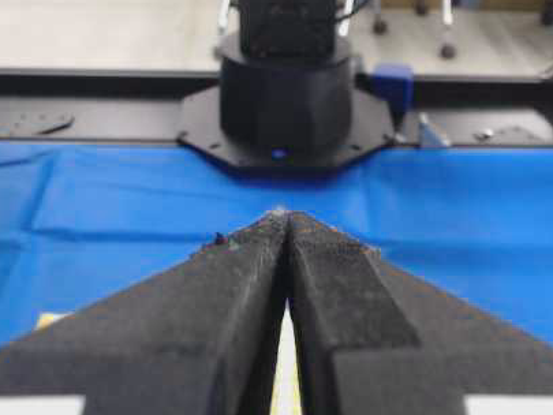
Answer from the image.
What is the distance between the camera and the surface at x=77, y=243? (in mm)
662
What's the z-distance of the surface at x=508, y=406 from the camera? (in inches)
2.8
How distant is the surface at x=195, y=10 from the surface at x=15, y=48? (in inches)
28.8
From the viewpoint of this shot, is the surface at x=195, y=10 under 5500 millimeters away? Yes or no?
Yes
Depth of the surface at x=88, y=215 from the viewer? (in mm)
696
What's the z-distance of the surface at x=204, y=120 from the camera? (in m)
0.812
